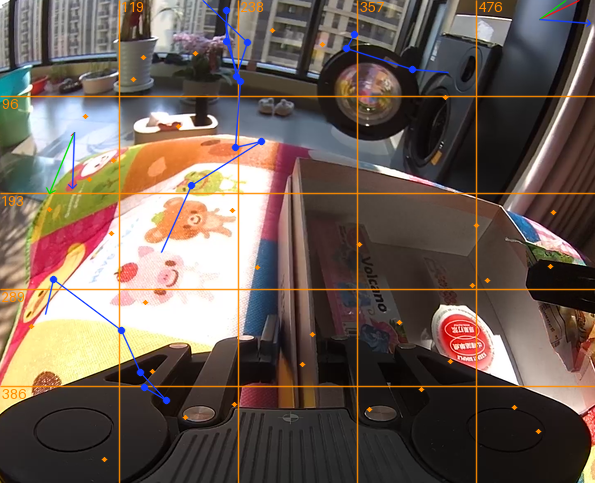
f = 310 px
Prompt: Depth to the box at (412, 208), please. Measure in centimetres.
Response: 23.8 cm

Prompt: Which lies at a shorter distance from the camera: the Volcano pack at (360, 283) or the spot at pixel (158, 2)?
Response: the Volcano pack at (360, 283)

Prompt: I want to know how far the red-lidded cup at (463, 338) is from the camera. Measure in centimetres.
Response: 18.8 cm

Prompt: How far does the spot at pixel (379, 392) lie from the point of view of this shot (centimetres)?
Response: 6.8 cm

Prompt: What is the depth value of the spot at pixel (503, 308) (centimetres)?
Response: 22.1 cm

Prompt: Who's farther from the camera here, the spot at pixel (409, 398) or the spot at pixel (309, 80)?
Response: the spot at pixel (309, 80)

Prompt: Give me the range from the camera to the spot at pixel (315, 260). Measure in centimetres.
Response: 20.3 cm

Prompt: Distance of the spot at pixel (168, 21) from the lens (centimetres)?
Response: 177.4 cm

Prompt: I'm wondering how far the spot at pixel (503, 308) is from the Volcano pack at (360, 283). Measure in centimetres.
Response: 14.3 cm

